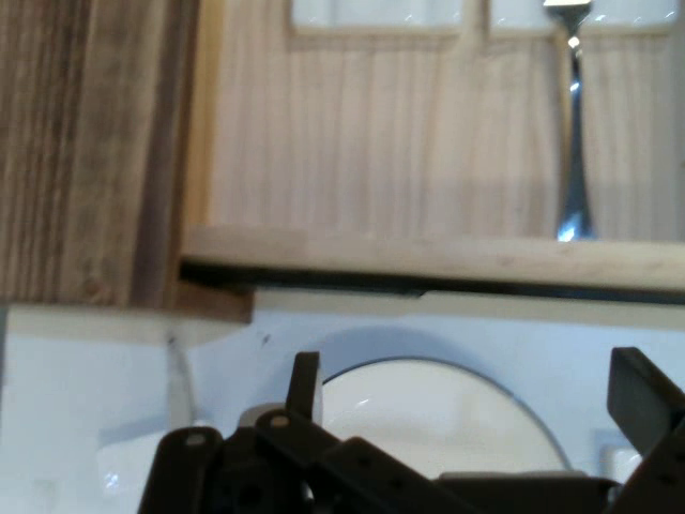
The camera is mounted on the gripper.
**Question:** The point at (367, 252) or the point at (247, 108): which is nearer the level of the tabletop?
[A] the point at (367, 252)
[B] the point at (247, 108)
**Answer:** [B] the point at (247, 108)

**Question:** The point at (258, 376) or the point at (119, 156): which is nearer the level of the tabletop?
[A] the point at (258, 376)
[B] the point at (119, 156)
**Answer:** [A] the point at (258, 376)

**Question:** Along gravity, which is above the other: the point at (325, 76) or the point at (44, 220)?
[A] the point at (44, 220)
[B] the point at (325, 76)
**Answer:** [A] the point at (44, 220)

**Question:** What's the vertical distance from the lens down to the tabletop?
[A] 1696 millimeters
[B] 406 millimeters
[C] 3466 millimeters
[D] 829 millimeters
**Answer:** [B] 406 millimeters

